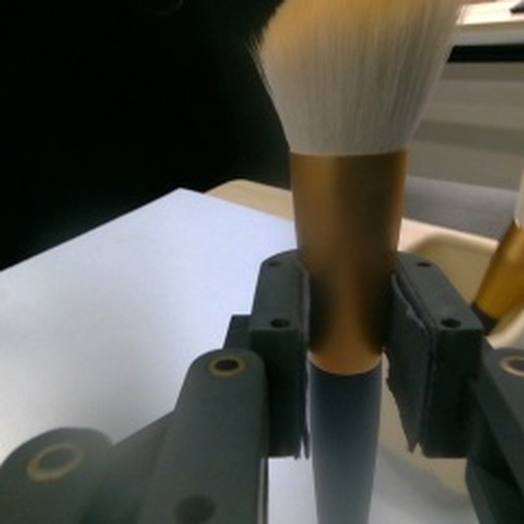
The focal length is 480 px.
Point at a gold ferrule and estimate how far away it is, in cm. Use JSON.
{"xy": [346, 188], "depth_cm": 7.5}
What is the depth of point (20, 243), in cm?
126.8
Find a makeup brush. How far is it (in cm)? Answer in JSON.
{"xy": [352, 53], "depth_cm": 6.7}
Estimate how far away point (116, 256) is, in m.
0.545
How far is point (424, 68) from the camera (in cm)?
7.1
